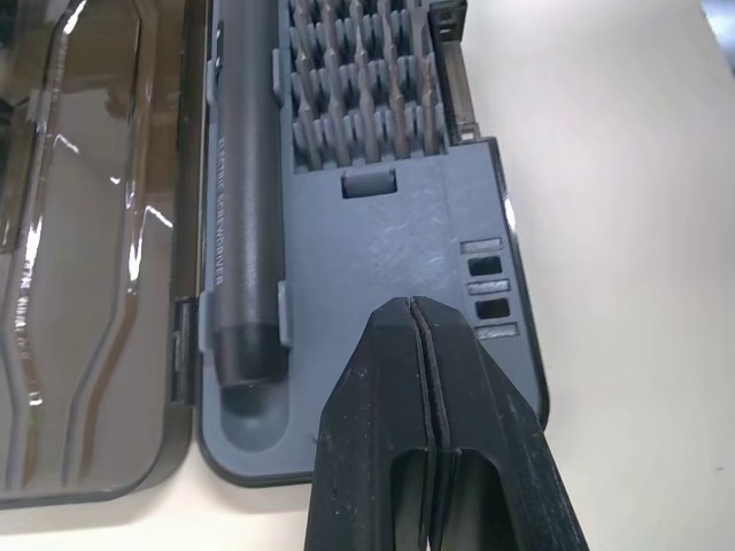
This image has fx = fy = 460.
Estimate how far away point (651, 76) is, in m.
0.14
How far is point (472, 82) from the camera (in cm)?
14.9
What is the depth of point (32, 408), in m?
0.12
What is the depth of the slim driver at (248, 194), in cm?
11.7
